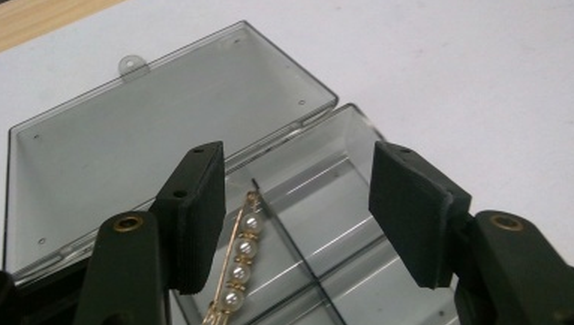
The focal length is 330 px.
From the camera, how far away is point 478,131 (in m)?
0.210

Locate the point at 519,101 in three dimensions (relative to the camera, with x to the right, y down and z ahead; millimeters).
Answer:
(154, -41, 219)

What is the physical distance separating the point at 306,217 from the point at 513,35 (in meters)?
0.209

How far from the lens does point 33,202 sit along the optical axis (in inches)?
7.37

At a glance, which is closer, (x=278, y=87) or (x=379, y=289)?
(x=379, y=289)

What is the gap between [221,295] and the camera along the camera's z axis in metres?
0.165

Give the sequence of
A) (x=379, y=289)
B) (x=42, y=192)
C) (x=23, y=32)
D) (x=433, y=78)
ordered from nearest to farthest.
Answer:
(x=379, y=289) → (x=42, y=192) → (x=433, y=78) → (x=23, y=32)

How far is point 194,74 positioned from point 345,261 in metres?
0.163

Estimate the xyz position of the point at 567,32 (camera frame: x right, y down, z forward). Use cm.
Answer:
(20.6, -9.6, 24.4)

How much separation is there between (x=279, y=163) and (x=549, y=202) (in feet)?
0.513

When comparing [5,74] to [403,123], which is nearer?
[403,123]

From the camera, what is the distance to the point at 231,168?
15.9cm

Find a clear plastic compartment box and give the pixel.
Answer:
(319, 202)

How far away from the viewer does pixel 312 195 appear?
0.193 m

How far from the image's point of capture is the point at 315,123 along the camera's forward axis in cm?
16.8

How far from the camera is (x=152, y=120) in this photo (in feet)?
0.712

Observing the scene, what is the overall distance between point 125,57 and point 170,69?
37 millimetres

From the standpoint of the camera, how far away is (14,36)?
28.4 centimetres
